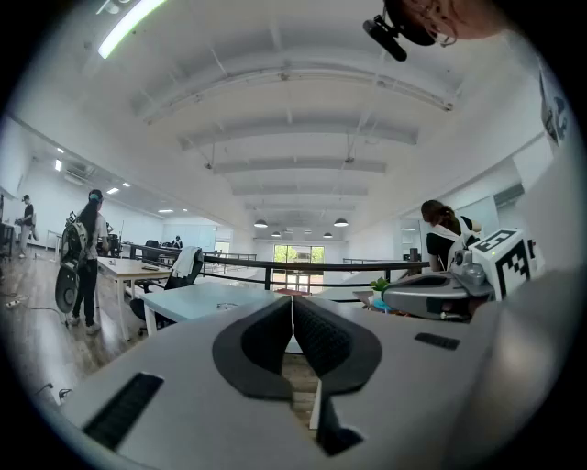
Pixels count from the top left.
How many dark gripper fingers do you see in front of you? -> Two fingers
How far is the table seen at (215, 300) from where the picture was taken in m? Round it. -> Estimated at 0.9 m.
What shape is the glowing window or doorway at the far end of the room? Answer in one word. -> Rectangular
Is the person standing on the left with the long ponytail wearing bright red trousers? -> No, the trousers are dark
